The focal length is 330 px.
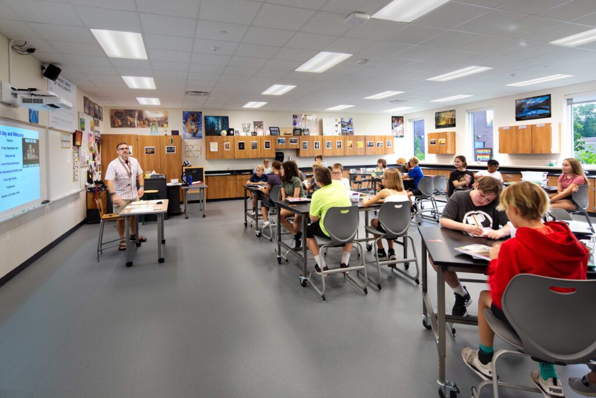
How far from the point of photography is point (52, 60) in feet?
17.1

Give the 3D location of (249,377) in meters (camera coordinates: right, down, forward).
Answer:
(-0.31, 1.14, 2.13)

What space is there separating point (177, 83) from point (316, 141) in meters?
5.86

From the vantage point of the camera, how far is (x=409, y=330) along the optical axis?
2.67 meters

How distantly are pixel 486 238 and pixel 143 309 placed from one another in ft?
9.81

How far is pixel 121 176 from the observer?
16.3ft

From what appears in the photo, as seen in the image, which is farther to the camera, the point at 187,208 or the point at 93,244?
the point at 187,208

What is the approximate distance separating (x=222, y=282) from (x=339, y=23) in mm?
3354

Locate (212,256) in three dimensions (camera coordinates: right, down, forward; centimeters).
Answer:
(-123, 82, 478)

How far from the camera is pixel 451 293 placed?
10.6 ft

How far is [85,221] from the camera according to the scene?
282 inches

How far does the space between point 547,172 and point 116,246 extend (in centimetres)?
940

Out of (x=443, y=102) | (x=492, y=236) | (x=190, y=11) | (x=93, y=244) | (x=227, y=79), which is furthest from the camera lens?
(x=443, y=102)

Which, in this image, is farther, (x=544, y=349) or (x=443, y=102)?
(x=443, y=102)

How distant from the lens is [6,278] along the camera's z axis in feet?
12.7

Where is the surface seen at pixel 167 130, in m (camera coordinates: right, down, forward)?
(-4.07, -2.13, 10.45)

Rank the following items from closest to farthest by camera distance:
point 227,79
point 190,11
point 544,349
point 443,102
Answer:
point 544,349 → point 190,11 → point 227,79 → point 443,102

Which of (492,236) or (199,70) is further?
(199,70)

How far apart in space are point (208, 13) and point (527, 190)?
11.6 ft

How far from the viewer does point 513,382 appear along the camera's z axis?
2.02 metres

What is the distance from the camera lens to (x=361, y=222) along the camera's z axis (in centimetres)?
699

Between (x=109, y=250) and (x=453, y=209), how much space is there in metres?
4.83

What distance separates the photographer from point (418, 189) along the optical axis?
7.19 meters
